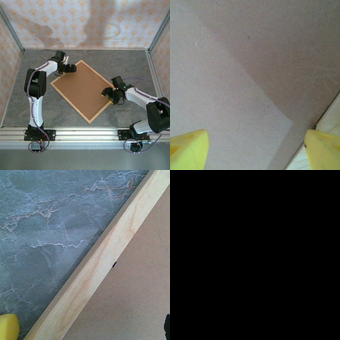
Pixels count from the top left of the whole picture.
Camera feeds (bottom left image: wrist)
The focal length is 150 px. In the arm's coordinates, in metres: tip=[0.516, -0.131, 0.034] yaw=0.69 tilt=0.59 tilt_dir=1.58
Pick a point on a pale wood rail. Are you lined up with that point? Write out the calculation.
Pale wood rail: at (96, 268)
Going straight down, the gripper lands at: (83, 314)
Error right in the picture ≈ 0.008 m
Error up in the picture ≈ 0.032 m
Picture right, in the arm's axes = (cos(yaw), sin(yaw)) = (cos(0.69), sin(0.69)) = (0.771, 0.637)
Picture up, in the arm's axes = (-sin(yaw), cos(yaw)) = (-0.637, 0.771)
Move = error right × picture right + error up × picture up = 0.008 × (0.771, 0.637) + 0.032 × (-0.637, 0.771) = (-0.014, 0.030) m
New position = tip + move = (0.516, -0.131) + (-0.014, 0.030) = (0.502, -0.101) m
Length of the move = √((-0.014)² + 0.030²) = 0.033 m
Lined up (within 0.02 m)? 0.033 ≥ 0.02, so no
